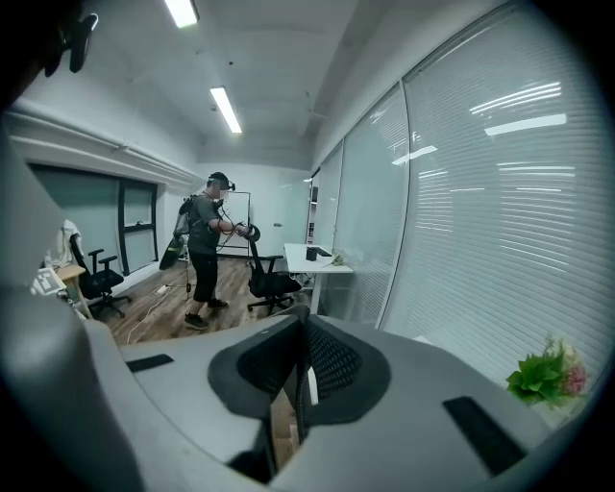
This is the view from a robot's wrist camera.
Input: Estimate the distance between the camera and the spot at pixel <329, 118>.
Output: The spot at pixel <329, 118> sits about 2.4m away.
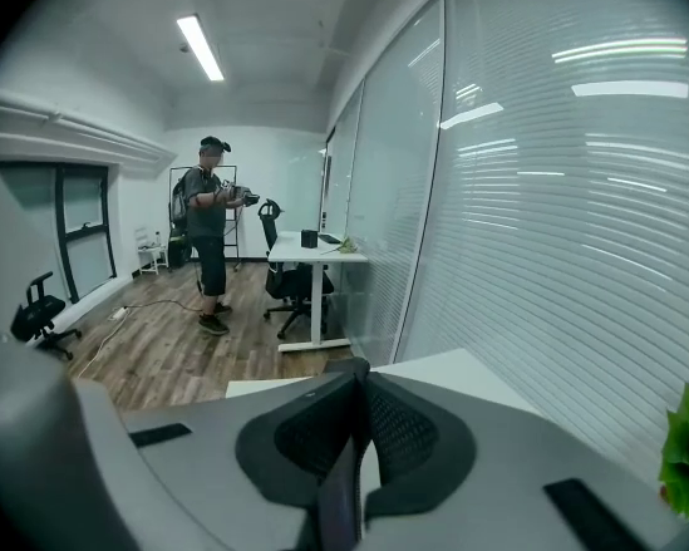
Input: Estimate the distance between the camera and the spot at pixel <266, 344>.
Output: The spot at pixel <266, 344> sits about 1.6m away.
